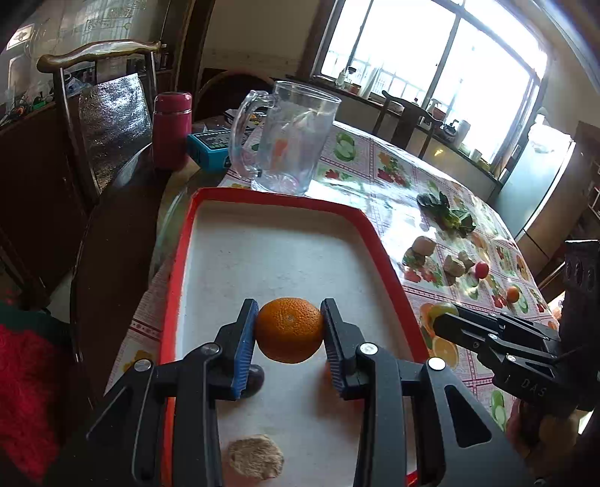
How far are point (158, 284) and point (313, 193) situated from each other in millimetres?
250

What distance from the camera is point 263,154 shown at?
26.1cm

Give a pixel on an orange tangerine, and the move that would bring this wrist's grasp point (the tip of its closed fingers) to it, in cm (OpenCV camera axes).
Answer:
[290, 330], offset (0.1, 0.3, -3.3)

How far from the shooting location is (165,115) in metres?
0.28

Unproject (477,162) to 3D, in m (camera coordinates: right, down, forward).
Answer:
(1.494, -0.663, 1.277)

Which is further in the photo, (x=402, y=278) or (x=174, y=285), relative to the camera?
(x=402, y=278)

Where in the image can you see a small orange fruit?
(513, 294)

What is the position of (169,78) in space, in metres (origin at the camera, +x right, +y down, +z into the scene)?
(-0.734, -1.034, 1.004)

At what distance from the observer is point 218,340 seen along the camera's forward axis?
0.277 feet

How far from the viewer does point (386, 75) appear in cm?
128.5

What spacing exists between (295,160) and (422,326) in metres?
0.25

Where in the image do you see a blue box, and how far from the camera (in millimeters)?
(210, 148), 296 millimeters

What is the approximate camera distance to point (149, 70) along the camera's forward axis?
18.23 inches

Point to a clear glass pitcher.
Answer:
(289, 139)

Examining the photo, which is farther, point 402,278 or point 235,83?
point 235,83

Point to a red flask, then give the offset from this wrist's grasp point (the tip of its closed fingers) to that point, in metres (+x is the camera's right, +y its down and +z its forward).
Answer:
(171, 129), offset (-0.184, -0.219, 0.168)

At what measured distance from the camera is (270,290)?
20.3 cm

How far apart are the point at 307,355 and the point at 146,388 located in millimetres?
73

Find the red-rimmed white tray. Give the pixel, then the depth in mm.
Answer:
(195, 210), 227 mm

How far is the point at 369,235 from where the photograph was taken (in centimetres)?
26.6

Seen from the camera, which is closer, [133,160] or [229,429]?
[229,429]

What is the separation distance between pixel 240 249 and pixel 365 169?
0.32m

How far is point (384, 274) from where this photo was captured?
233mm
